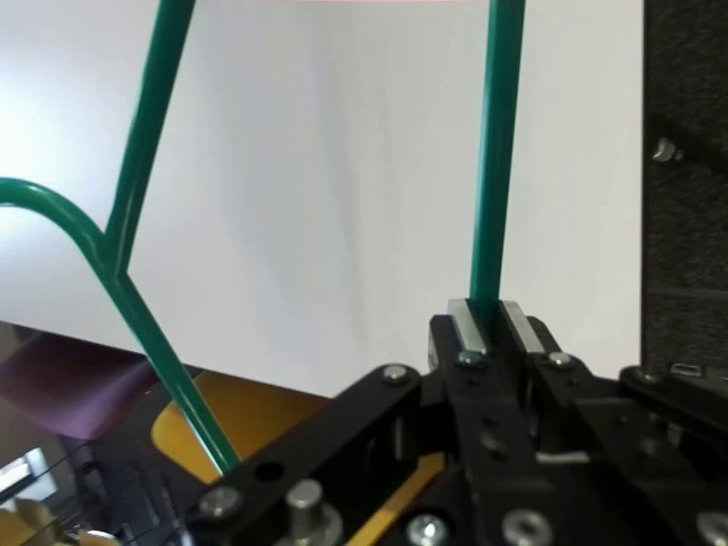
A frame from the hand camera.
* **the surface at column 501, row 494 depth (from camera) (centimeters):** 7.8
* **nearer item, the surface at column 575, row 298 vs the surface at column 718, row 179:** surface at column 575, row 298
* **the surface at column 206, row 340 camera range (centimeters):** 66.8
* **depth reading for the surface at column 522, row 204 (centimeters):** 37.6
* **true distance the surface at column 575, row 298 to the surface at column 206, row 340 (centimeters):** 46.4
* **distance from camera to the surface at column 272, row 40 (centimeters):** 44.8
